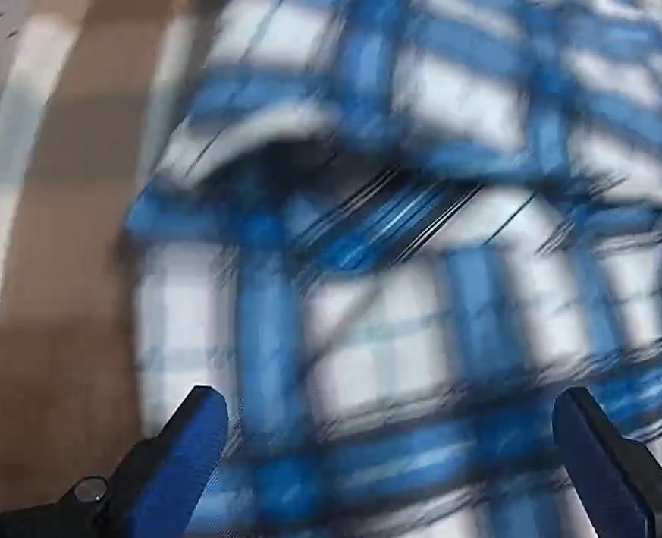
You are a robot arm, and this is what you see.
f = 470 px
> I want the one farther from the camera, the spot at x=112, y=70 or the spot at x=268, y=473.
spot at x=112, y=70
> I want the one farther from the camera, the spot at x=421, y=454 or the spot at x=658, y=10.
spot at x=658, y=10
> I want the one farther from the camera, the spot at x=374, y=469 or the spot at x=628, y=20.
spot at x=628, y=20
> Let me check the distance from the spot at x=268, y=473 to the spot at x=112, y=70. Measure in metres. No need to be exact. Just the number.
0.24
